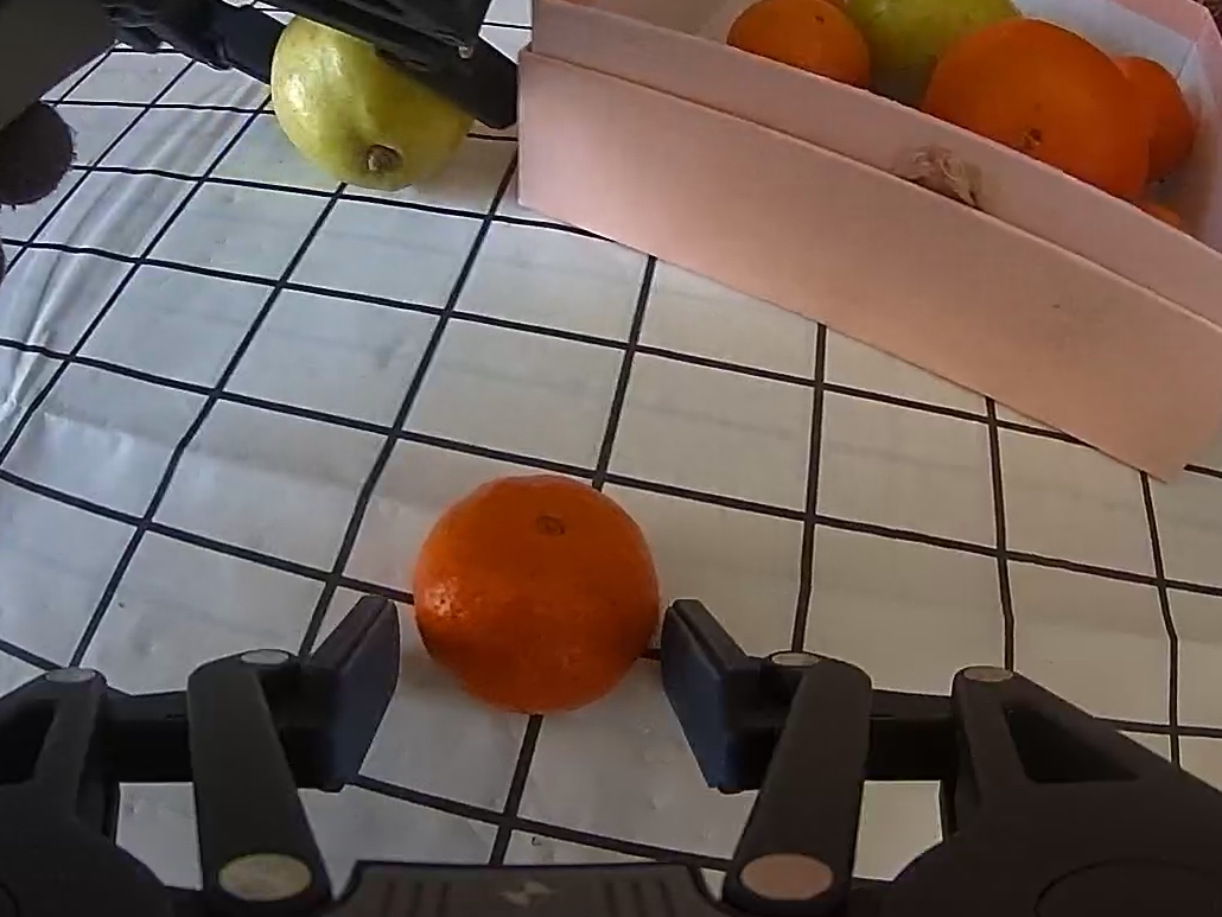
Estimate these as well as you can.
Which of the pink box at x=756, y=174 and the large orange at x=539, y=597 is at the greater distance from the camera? pink box
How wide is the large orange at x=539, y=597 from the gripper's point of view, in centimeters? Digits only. 3.6
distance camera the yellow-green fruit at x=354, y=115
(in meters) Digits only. 0.224
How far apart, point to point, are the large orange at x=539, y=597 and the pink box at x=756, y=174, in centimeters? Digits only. 12.6
